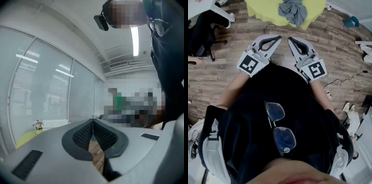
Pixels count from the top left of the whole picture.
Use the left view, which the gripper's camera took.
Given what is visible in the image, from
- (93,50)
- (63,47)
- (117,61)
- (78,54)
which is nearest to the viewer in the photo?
(63,47)

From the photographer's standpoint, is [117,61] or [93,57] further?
[117,61]

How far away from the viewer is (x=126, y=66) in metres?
2.066

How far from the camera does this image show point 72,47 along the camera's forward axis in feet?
4.100

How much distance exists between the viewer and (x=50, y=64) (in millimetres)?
849

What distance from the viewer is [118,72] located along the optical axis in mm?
2409

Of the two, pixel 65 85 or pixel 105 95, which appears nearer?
pixel 65 85

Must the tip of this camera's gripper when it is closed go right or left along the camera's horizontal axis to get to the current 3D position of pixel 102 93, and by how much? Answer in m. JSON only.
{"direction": "right", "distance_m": 0.479}

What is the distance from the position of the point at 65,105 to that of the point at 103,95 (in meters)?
1.913

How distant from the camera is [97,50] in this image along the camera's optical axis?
2.061m

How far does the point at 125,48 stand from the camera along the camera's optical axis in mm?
1667

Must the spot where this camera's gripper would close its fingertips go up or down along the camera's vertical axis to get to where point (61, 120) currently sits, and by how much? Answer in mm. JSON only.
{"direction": "down", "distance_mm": 367}

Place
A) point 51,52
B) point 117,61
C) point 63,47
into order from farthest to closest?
point 117,61
point 63,47
point 51,52

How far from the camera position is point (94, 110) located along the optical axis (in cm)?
183.7

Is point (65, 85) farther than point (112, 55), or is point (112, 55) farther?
point (112, 55)

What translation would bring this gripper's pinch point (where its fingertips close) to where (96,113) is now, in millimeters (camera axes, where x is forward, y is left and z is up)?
(1846, -172, -740)

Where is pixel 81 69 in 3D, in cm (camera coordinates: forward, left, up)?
(152.5, 30.4, 66.7)

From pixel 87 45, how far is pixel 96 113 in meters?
2.729

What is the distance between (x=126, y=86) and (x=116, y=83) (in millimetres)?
589

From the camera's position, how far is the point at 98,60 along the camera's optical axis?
8.029 feet

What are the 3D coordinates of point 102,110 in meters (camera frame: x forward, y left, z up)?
(2.320, -0.456, -0.829)

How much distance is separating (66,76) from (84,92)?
67.0cm

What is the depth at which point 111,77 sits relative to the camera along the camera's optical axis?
2806mm

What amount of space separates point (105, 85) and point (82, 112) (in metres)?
2.027

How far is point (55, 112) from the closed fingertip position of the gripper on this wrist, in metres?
1.092

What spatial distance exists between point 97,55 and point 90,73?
1253mm

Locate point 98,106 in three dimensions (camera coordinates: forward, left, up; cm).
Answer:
(208.7, -26.2, -57.7)
